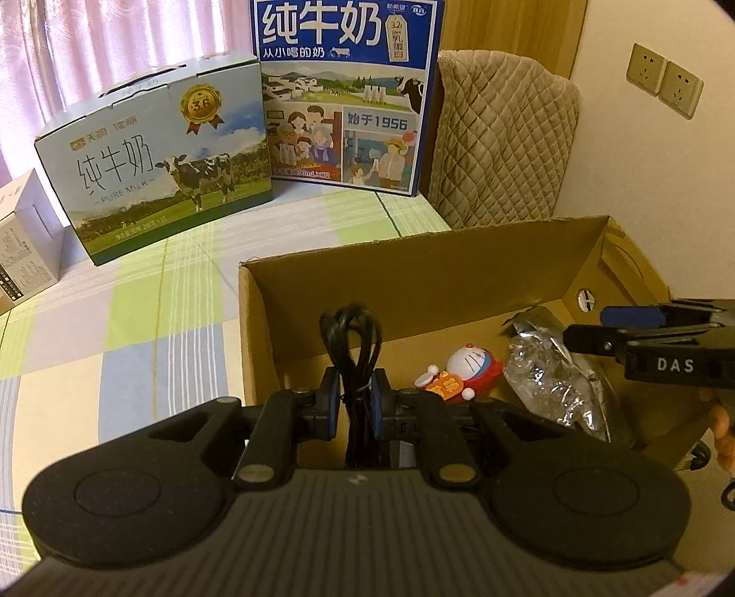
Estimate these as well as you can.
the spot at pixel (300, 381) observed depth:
28.8 centimeters
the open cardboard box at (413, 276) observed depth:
25.2 centimeters
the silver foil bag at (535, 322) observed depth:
28.4 centimeters
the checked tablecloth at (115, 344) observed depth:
29.4 centimeters
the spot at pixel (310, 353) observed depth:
29.8 centimeters
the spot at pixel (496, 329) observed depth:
32.9 centimeters
